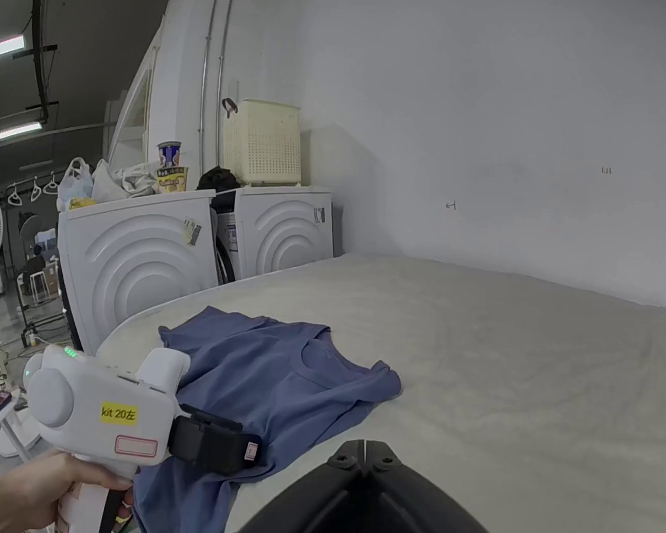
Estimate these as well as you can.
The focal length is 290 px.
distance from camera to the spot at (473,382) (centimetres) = 34.1
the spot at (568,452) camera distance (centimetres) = 19.1
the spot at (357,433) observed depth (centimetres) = 27.5
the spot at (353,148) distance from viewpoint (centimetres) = 150.8
